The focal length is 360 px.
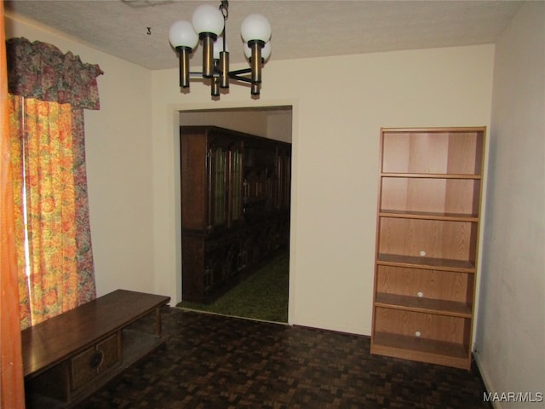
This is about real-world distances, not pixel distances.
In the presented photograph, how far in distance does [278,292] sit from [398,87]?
268 centimetres

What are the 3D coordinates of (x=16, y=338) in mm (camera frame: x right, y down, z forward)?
(-632, 331, 896)

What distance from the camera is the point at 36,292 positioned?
8.32 ft

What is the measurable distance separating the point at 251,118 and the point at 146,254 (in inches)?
128

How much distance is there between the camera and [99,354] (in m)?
2.48

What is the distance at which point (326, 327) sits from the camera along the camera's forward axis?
11.0ft

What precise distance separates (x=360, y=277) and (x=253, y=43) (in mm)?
2270

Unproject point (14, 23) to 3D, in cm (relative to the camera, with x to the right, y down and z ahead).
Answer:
(-171, -120, 240)

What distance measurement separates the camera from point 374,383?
8.36 feet

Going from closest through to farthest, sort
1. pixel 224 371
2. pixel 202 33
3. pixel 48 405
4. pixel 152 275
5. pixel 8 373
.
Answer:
pixel 8 373 → pixel 202 33 → pixel 48 405 → pixel 224 371 → pixel 152 275

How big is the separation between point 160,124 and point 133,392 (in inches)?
97.9

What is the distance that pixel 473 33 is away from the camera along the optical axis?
2.55 m

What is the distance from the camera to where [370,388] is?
2480 mm

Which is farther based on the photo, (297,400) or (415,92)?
(415,92)

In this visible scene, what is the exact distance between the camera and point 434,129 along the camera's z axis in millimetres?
2686

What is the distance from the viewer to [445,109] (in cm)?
290

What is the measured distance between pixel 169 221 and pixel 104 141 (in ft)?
3.51

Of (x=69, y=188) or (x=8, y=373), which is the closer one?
(x=8, y=373)

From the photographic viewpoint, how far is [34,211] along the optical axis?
2.49 m

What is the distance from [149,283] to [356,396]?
2412mm

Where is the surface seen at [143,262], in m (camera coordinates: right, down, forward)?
(-1.33, 0.60, 3.75)

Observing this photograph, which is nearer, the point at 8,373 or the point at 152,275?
the point at 8,373

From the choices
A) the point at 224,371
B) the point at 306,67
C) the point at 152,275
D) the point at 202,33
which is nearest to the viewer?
the point at 202,33
